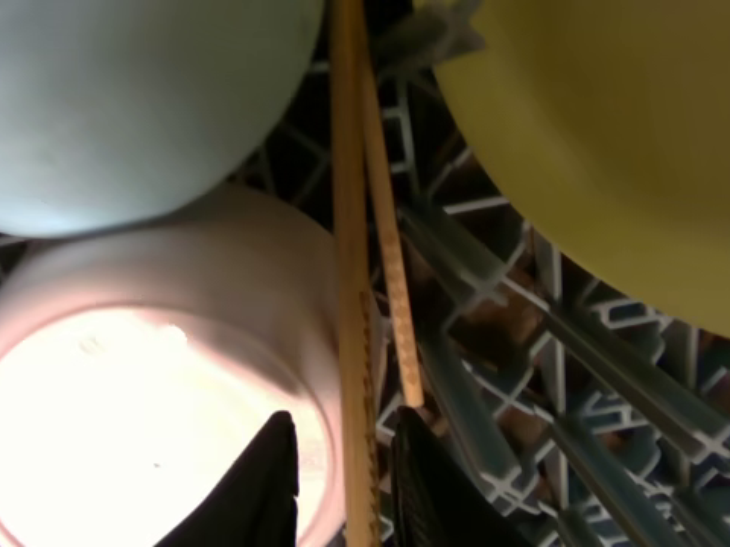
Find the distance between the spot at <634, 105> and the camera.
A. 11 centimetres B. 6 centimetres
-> A. 11 centimetres
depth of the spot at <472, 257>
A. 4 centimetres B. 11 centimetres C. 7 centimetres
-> B. 11 centimetres
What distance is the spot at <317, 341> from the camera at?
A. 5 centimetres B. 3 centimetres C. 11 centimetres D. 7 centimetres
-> C. 11 centimetres
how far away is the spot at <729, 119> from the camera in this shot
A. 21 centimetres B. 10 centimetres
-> B. 10 centimetres
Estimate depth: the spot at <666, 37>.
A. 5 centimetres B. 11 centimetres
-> B. 11 centimetres
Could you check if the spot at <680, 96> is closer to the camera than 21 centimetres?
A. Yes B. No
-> A. Yes
